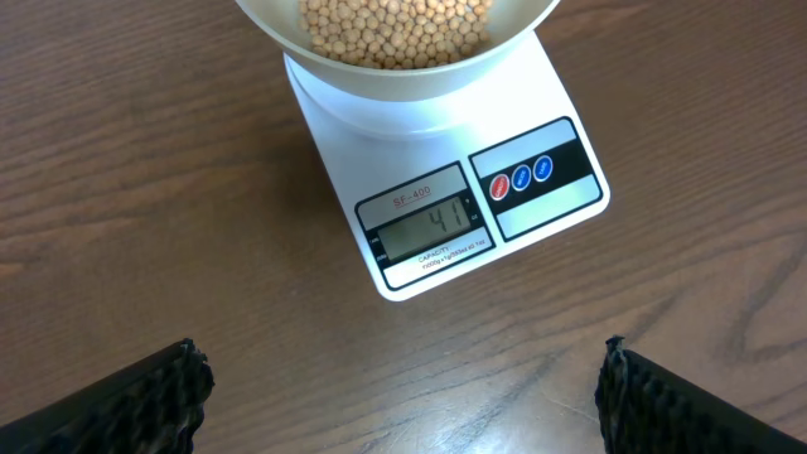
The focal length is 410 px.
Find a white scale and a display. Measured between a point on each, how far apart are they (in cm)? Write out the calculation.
White scale: pixel (467, 172), depth ~ 24.4 cm
Display: pixel (438, 222), depth ~ 24.1 cm
Difference across the image ~ 3.5 cm
Depth difference = 24.4 - 24.1 = 0.3 cm
Distance = sqrt(difference across the image**2 + depth difference**2) = sqrt(3.5**2 + 0.3**2) = 3.5 cm
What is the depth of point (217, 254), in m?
0.253
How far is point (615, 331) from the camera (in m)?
0.251
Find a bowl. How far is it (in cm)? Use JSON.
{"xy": [424, 82], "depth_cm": 17.3}
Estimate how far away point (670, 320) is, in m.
0.252
